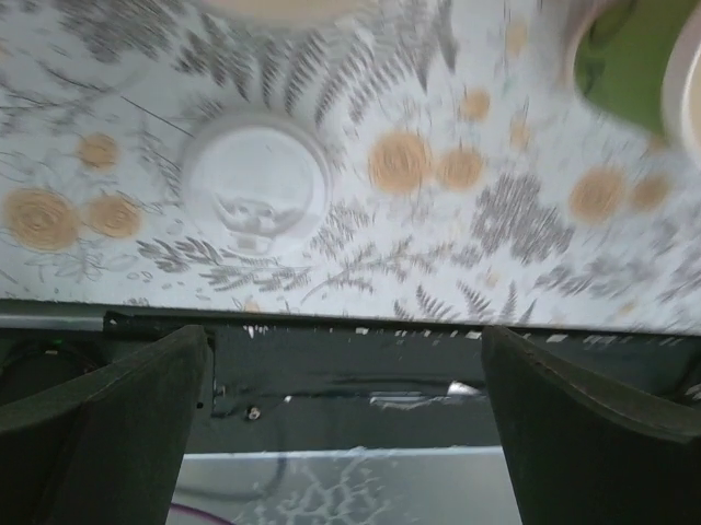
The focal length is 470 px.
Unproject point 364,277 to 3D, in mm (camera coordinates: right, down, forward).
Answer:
(10, 10, 326)

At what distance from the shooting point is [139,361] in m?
0.106

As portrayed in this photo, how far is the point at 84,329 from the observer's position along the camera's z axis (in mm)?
308

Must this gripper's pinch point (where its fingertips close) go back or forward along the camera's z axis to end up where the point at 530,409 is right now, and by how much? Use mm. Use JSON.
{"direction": "back", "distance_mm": 41}

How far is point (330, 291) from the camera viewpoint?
327 millimetres

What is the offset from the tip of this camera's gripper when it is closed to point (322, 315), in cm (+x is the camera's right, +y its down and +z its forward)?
(-1.8, 1.8, 18.6)

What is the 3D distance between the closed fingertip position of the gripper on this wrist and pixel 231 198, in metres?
0.147

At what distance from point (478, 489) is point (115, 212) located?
1.306 feet

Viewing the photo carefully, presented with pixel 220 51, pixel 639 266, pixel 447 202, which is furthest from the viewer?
pixel 639 266

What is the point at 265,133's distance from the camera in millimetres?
260

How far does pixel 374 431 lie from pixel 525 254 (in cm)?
18.8

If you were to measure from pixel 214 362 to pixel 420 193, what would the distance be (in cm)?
18.7

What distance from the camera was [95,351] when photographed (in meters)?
0.309

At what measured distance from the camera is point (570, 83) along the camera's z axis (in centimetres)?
29.0

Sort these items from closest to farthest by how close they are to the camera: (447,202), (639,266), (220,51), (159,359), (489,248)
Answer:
(159,359) → (220,51) → (447,202) → (489,248) → (639,266)

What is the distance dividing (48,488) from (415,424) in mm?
353

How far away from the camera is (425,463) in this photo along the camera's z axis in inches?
16.45

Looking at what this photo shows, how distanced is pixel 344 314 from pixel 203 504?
215 mm

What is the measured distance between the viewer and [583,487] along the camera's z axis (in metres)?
0.084

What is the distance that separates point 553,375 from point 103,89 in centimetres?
25.8

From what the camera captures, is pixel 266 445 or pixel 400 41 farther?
pixel 266 445

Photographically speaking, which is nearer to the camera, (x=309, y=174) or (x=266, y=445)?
(x=309, y=174)

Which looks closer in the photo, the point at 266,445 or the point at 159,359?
the point at 159,359

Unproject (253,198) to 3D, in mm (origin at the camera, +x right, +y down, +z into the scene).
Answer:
(-56, -37, 271)

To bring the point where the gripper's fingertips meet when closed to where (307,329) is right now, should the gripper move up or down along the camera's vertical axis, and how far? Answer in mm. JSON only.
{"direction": "down", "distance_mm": 28}

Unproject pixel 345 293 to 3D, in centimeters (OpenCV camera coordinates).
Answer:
(-0.3, 2.2, 33.0)

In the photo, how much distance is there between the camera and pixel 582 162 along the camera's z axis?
1.034 ft
